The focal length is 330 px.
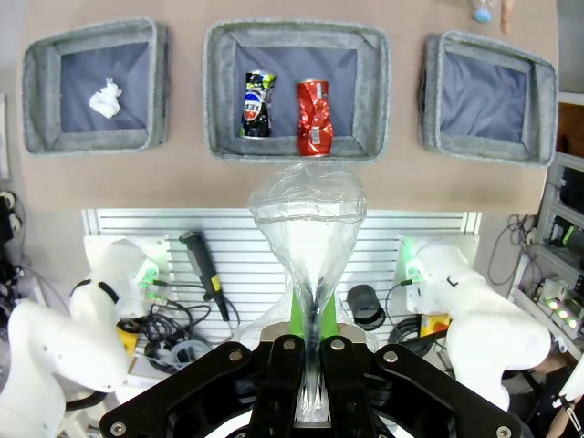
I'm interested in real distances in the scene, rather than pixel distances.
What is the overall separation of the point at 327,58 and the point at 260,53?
0.113 meters

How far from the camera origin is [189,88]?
526mm

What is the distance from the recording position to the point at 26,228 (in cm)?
148.1

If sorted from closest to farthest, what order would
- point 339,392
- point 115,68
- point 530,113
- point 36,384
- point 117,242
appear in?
point 339,392
point 36,384
point 115,68
point 530,113
point 117,242

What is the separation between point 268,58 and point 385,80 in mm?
198

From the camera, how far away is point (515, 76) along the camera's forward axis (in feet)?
1.743

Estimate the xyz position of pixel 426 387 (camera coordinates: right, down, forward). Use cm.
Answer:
(3.8, 4.8, 8.4)

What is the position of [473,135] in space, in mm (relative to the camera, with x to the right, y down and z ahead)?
(348, -174, 578)

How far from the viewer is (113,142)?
529 mm

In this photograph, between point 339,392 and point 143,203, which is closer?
point 339,392

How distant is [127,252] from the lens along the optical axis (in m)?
0.736

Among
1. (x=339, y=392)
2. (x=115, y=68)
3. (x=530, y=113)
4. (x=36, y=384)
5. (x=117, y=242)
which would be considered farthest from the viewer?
(x=117, y=242)

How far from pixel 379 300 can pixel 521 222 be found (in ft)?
4.487

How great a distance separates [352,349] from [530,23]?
78.6 centimetres

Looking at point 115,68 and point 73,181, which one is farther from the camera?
point 73,181

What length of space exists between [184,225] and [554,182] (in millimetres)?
1848

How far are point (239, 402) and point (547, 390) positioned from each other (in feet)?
8.363

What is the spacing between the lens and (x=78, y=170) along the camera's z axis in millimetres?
559

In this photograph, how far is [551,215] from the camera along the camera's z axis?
150.8 centimetres

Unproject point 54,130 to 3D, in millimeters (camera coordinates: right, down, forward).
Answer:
(-482, -184, 515)

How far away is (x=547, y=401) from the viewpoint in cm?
154.1

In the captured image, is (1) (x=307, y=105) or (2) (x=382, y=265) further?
(2) (x=382, y=265)

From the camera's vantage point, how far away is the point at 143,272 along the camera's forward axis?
2.413ft
